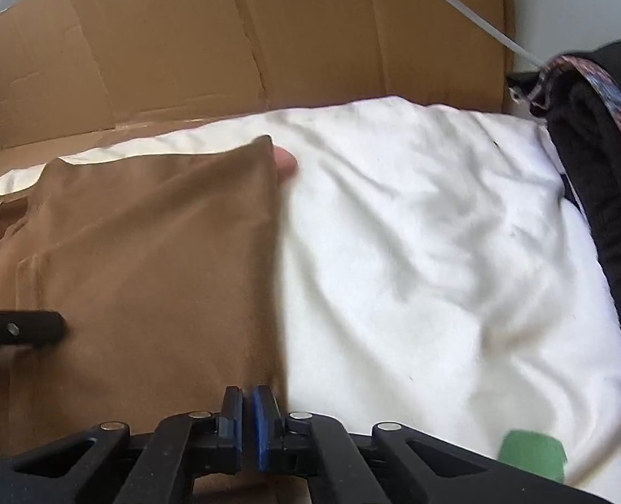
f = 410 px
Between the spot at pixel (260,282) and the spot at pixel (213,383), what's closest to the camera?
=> The spot at pixel (213,383).
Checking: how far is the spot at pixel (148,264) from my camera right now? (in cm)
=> Roughly 21.2 cm.
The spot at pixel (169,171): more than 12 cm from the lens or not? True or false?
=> True.
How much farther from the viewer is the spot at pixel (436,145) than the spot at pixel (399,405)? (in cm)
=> Roughly 11.0 cm.
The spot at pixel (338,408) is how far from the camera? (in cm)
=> Roughly 14.9 cm.
